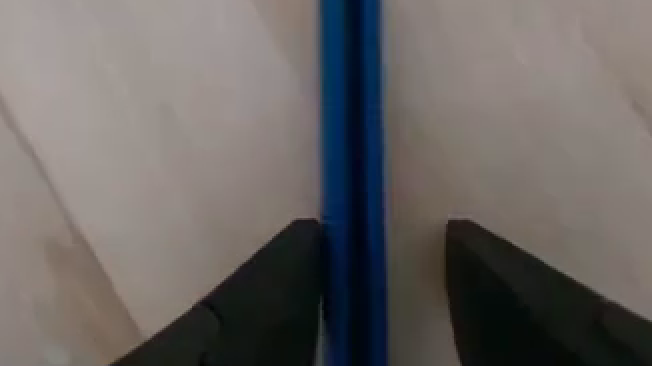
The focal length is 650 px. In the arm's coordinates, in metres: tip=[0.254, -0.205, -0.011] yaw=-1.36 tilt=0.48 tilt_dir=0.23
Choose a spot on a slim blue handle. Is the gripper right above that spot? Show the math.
Slim blue handle: pixel (351, 177)
Going straight down, the gripper lands at: (385, 255)
Error right in the image ~ -0.006 m
Error up in the image ~ 0.013 m
Image right, in the arm's axes = (cos(yaw), sin(yaw)) = (cos(-1.36), sin(-1.36)) = (0.209, -0.978)
Image up, in the arm's axes = (-sin(yaw), cos(yaw)) = (0.978, 0.209)
Move = error right * image right + error up * image up = -0.006 * (0.209, -0.978) + 0.013 * (0.978, 0.209) = (0.011, 0.009) m
New position = tip + move = (0.254, -0.205) + (0.011, 0.009) = (0.265, -0.196) m
Distance to move = sqrt(0.011**2 + 0.009**2) = 0.014 m
Lined up (within 0.02 m)? 0.014 < 0.02, so yes
